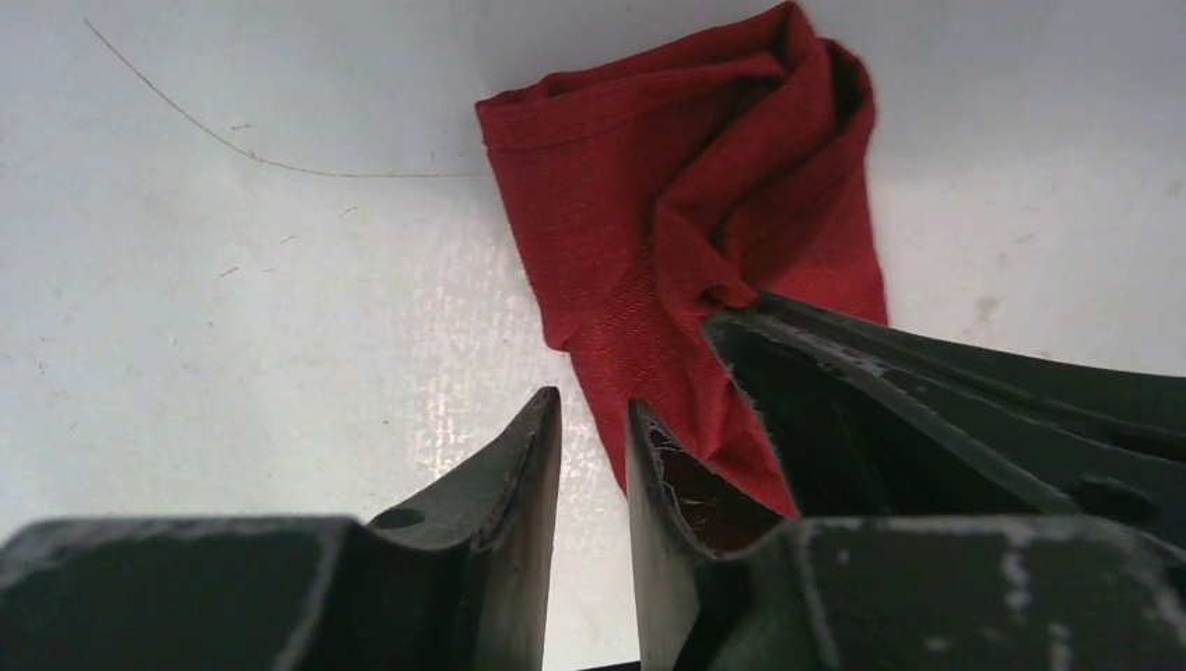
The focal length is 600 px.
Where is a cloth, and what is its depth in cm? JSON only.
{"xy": [677, 154], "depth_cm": 13.7}
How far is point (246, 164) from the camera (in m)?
0.137
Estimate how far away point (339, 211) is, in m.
0.149
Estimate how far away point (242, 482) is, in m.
0.200
